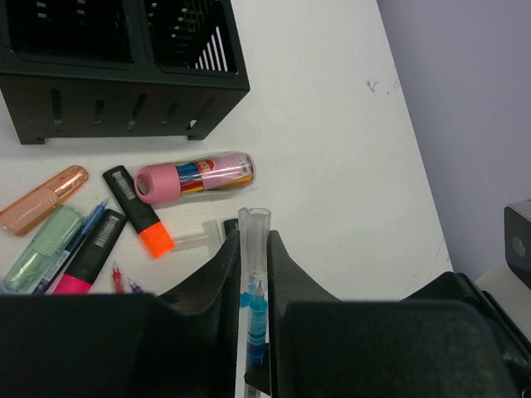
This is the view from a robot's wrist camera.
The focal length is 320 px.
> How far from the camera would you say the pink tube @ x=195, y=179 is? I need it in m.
0.352
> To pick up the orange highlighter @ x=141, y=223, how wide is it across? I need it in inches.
1.0
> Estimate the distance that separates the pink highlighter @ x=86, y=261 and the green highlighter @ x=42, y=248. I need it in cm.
3.8
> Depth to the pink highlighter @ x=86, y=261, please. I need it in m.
0.304
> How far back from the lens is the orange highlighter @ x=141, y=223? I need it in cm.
33.7
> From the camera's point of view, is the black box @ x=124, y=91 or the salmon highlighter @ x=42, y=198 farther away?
salmon highlighter
